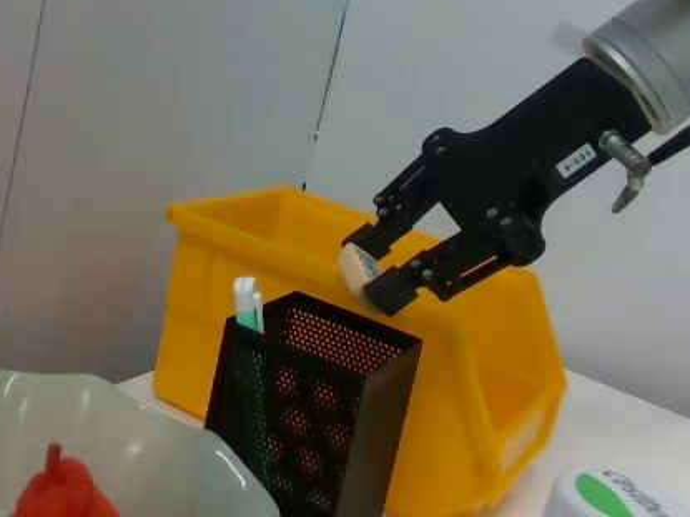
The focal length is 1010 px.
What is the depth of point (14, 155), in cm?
56.8
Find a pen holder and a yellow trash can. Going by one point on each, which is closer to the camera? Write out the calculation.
Pen holder: pixel (310, 393), depth ≈ 43.1 cm
Yellow trash can: pixel (448, 462), depth ≈ 50.6 cm
Depths: 43.1 < 50.6
Closer to the camera: pen holder
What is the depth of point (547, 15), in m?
0.839
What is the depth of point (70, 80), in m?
0.592
